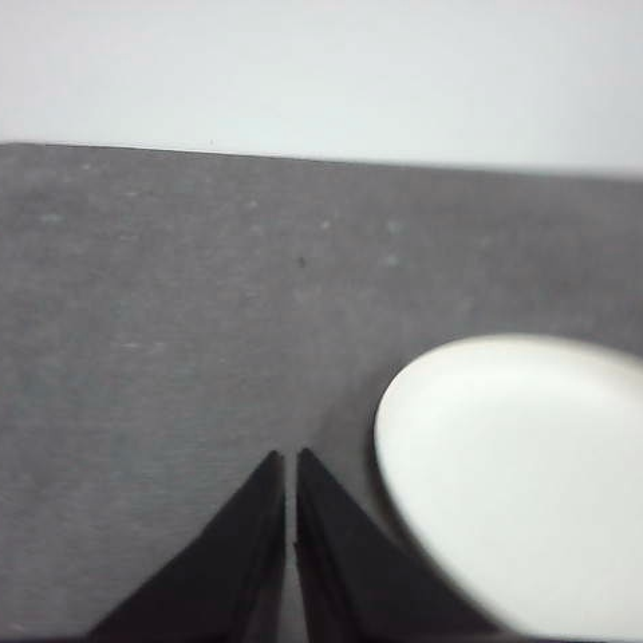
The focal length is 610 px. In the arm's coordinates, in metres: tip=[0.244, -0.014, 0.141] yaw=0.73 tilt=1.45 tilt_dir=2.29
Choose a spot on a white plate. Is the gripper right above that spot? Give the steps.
White plate: at (544, 461)
Spot straight below the gripper: below the picture
Gap right in the picture ≈ 0.138 m
Gap up in the picture ≈ 0.145 m
Picture right, in the arm's axes = (cos(yaw), sin(yaw)) = (cos(0.73), sin(0.73)) = (0.745, 0.667)
Picture up, in the arm's axes = (-sin(yaw), cos(yaw)) = (-0.667, 0.745)
Move = gap right × picture right + gap up × picture up = 0.138 × (0.745, 0.667) + 0.145 × (-0.667, 0.745) = (0.006, 0.200) m
Goal = tip + move = (0.244, -0.014) + (0.006, 0.200) = (0.250, 0.186) m
Distance to move = √(0.006² + 0.200²) = 0.200 m
Lined up (within 0.02 m)? 0.200 ≥ 0.02, so no
